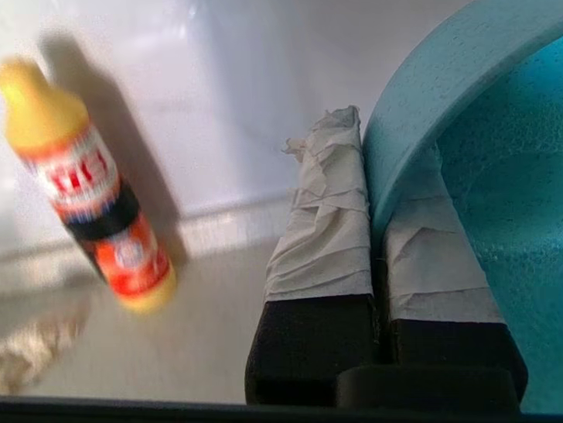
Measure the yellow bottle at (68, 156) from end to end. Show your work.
Actual size ≈ 25.7 cm
Endpoints: (4, 63), (167, 299)
Size in the image = √((167 - 4)² + (299 - 63)²) = 287 px
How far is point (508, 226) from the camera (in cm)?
19.1
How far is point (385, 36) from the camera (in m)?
0.447
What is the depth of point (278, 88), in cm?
46.1
